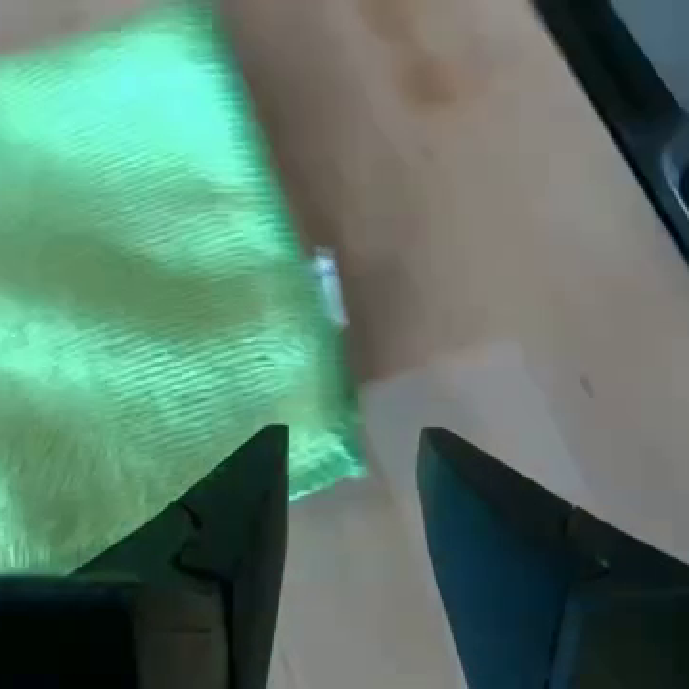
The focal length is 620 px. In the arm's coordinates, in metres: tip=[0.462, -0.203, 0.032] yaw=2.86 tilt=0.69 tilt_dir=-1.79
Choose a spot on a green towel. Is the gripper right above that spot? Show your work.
Green towel: at (8, 318)
Where the gripper would land: (362, 487)
Offset right in the picture ≈ -0.089 m
Offset up in the picture ≈ 0.042 m
Picture right, in the arm's axes = (cos(yaw), sin(yaw)) = (cos(2.86), sin(2.86)) = (-0.961, 0.278)
Picture up, in the arm's axes = (-sin(yaw), cos(yaw)) = (-0.278, -0.961)
Move = offset right × picture right + offset up × picture up = -0.089 × (-0.961, 0.278) + 0.042 × (-0.278, -0.961) = (0.074, -0.065) m
Target = tip + move = (0.462, -0.203) + (0.074, -0.065) = (0.536, -0.268) m
Distance to move = √(0.074² + (-0.065)²) = 0.098 m
Lined up (within 0.02 m)? 0.098 ≥ 0.02, so no
